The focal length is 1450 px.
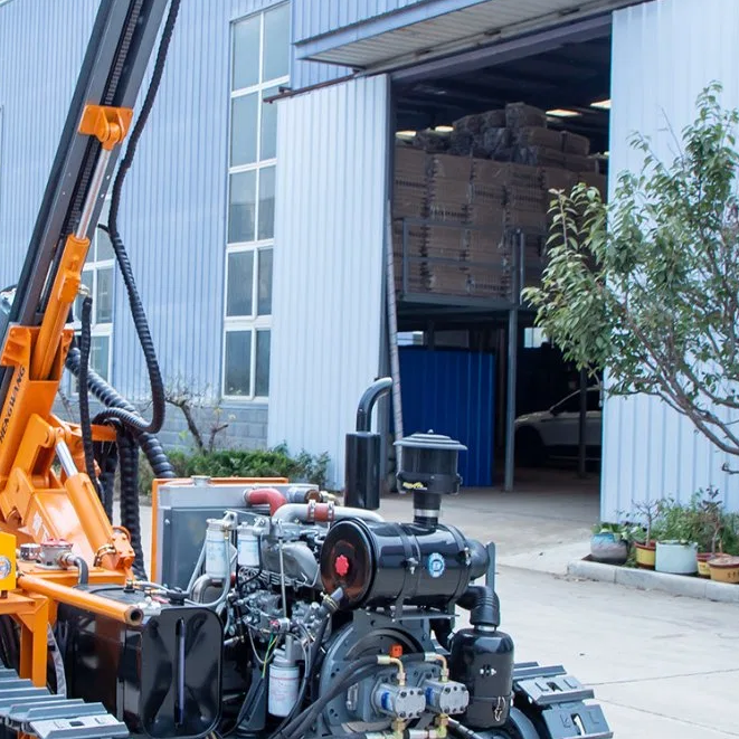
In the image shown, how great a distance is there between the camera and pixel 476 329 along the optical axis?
91.3 feet

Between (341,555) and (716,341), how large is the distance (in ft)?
33.4

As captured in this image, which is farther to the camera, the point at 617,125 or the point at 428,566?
the point at 617,125

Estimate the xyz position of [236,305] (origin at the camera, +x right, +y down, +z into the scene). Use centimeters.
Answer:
(-214, -102, 2318)

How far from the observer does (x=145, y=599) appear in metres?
5.23

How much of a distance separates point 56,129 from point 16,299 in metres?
23.5

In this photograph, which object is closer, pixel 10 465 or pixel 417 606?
pixel 417 606

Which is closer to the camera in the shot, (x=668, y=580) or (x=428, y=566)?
(x=428, y=566)

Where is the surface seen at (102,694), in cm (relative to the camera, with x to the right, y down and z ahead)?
(-103, 126, 556)

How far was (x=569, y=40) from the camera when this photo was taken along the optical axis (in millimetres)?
17607

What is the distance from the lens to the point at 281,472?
20.3m

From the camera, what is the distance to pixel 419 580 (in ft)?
16.2

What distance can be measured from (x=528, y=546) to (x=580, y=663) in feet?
21.8

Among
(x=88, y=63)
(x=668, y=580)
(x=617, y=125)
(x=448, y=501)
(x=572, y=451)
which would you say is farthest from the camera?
(x=572, y=451)

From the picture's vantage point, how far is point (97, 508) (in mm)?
6163

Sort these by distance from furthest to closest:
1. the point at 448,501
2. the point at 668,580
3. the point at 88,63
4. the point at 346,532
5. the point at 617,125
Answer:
the point at 448,501 → the point at 617,125 → the point at 668,580 → the point at 88,63 → the point at 346,532

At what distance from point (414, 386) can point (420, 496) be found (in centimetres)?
1818

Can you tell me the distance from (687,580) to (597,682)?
4626 mm

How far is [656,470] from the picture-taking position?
15666 mm

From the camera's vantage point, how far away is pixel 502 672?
17.1 ft

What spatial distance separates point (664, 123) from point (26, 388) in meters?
11.1

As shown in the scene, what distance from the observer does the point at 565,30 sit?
17.3m

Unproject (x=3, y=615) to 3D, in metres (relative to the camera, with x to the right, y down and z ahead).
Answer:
(-1.51, 1.02, 5.93)
